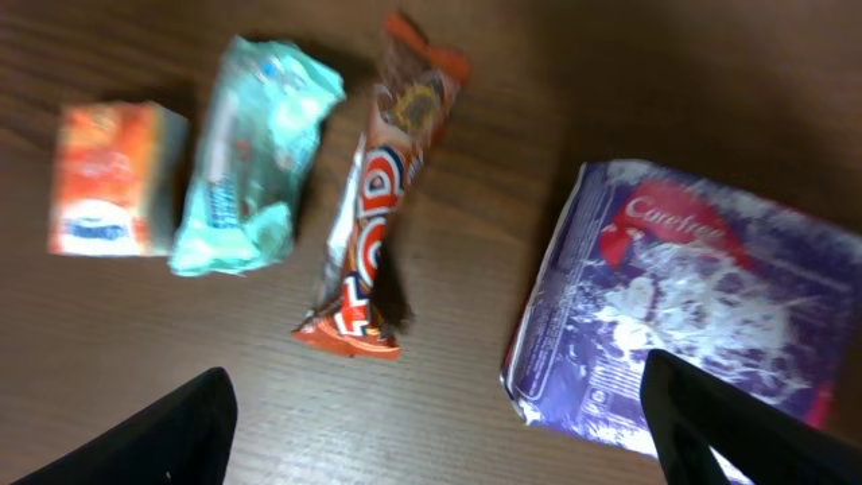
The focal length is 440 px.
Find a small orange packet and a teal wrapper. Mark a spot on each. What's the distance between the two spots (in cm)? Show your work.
Small orange packet: at (121, 136), depth: about 20.3 cm
Teal wrapper: at (276, 94), depth: about 19.7 cm
Offset in the image plane: about 7.7 cm
Depth offset = 20.3 - 19.7 = 0.6 cm
Straight-line distance = sqrt(offset in the image plane^2 + depth offset^2) = sqrt(7.7^2 + 0.6^2) = 7.7 cm
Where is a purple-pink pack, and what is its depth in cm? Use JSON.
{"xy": [695, 271], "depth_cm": 17.5}
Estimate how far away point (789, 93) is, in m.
0.241
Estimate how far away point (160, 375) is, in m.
0.232
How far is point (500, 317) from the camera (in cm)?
23.5
